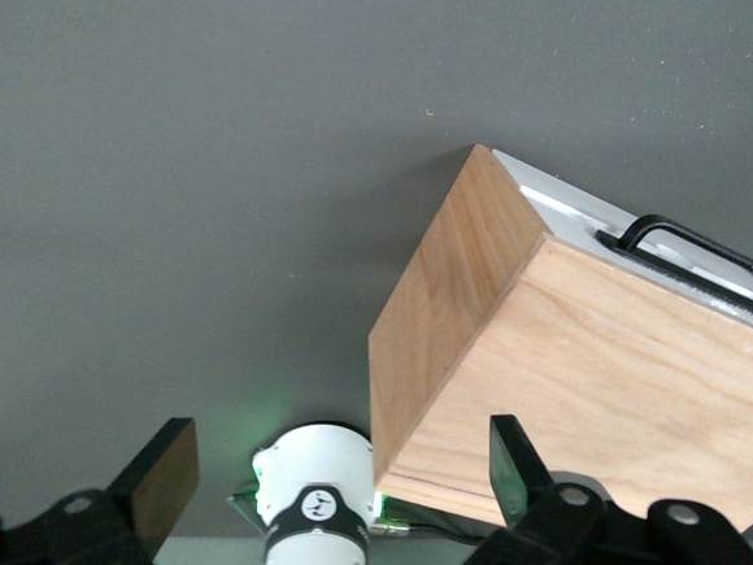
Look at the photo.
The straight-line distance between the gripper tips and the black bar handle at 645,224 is 292 mm.
